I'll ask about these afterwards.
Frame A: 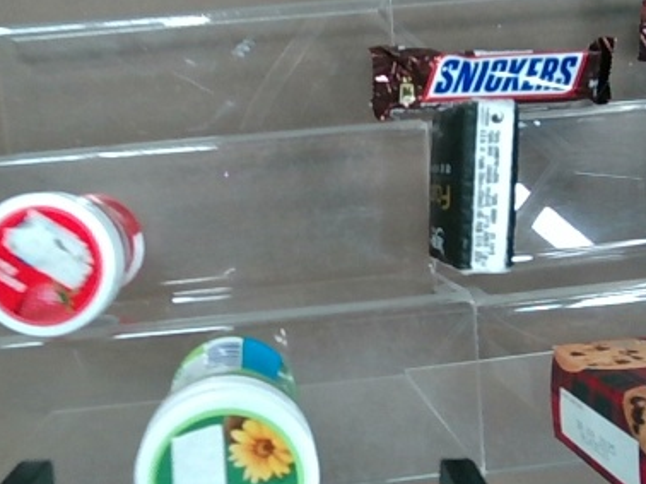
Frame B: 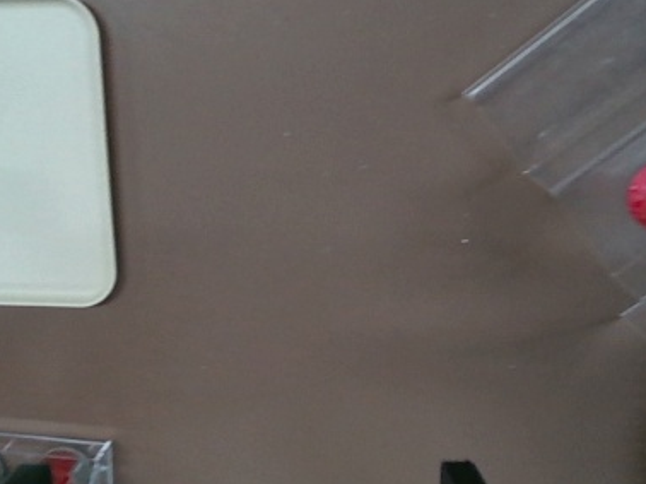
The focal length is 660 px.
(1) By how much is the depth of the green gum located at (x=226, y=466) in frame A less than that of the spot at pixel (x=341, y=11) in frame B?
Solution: 0.331m
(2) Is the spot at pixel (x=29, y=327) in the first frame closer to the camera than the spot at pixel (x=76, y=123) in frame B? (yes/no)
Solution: yes
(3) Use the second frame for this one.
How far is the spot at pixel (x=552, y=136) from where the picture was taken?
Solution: around 0.542m
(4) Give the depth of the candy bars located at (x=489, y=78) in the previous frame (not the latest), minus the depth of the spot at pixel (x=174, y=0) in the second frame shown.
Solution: -0.143m
